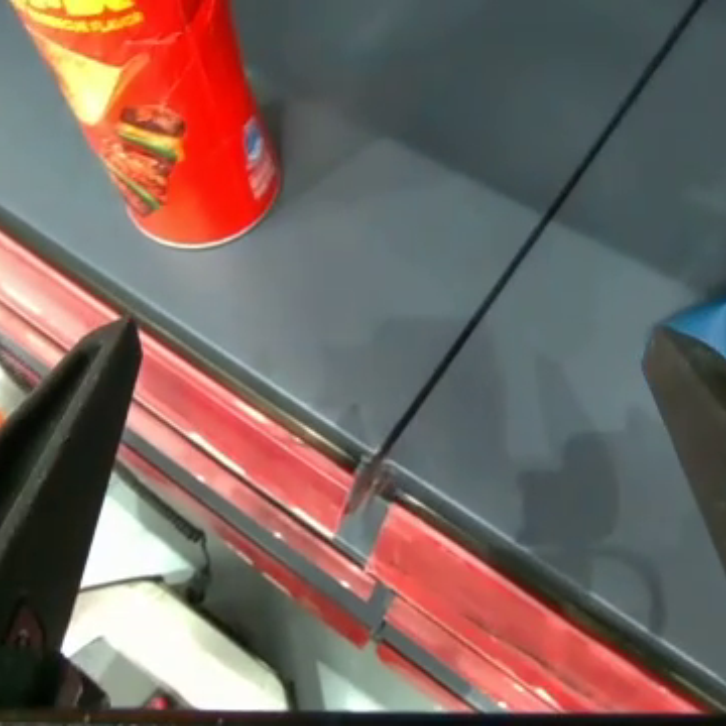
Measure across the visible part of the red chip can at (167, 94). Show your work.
True size ~ 5.8 cm
Opposite edges: (90, 138), (239, 55)
Apparent size = sqrt((239 - 90)**2 + (138 - 55)**2) = 171 px
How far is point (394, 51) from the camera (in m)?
0.317
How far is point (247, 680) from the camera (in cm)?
83.4
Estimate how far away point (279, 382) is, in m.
0.249
